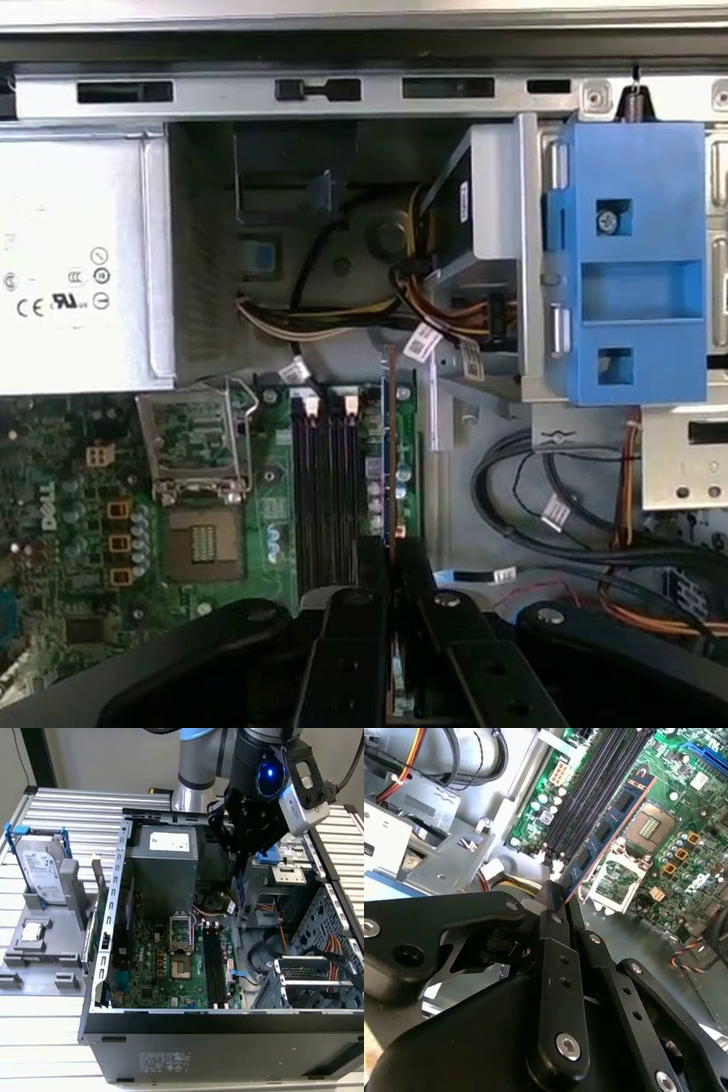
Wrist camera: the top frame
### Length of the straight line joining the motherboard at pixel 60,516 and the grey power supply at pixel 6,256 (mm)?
193 mm.

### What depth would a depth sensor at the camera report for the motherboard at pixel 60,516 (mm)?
321 mm.

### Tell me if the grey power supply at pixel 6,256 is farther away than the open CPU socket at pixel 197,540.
No.

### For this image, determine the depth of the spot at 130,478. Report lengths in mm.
321 mm.

